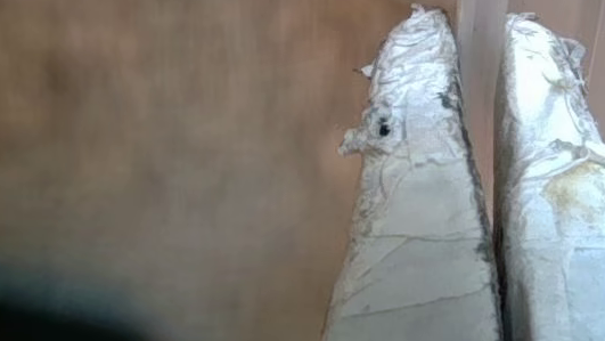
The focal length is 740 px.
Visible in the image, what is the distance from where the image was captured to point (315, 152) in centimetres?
39.4

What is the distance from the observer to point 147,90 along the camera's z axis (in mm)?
366

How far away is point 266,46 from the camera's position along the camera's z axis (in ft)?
1.114

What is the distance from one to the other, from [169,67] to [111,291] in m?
0.204

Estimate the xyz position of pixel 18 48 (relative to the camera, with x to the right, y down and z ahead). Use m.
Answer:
(-0.127, -0.056, 0.349)

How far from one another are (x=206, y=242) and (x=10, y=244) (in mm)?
113

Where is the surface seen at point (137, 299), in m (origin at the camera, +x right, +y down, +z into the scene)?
(-0.105, 0.082, 0.511)

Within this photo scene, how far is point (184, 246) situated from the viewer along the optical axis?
46.4 centimetres

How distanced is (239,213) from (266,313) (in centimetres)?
11.2

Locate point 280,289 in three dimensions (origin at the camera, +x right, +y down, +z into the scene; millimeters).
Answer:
(-12, 76, 498)

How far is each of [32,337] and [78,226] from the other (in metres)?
0.109

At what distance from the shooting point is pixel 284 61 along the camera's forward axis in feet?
1.133

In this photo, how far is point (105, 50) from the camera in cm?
34.6

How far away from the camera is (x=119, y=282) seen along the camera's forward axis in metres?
0.494

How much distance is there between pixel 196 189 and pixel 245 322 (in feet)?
0.483

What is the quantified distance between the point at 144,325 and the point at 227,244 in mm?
115

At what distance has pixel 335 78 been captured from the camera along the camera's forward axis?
353mm

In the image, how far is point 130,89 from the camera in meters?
0.365
